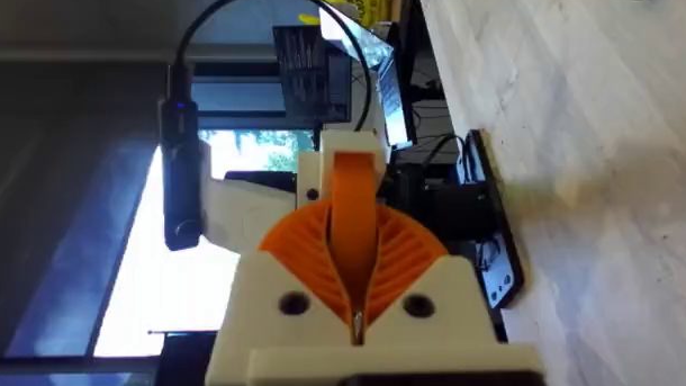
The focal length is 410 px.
(1) Estimate how far from the lens the point at (435, 275) is. Give it in meters.
Solution: 0.12 m.
(2) Say which is more distant from the camera: the point at (60, 275) or the point at (297, 365).
Solution: The point at (60, 275).
(3) From where the camera sits, does the point at (117, 343) lie nearer than the point at (190, 369)? Answer yes or no.
Solution: No.
(4) At what distance from the camera does the point at (267, 147) appear? Give it in meters.
Solution: 2.73 m.
(5) How far is it from the point at (171, 286) over to the point at (297, 365)? Give it in meters.
Solution: 2.27 m.
(6) How far off is the point at (171, 286) from whoever took this picture? Give it in meters.
Solution: 2.13 m.
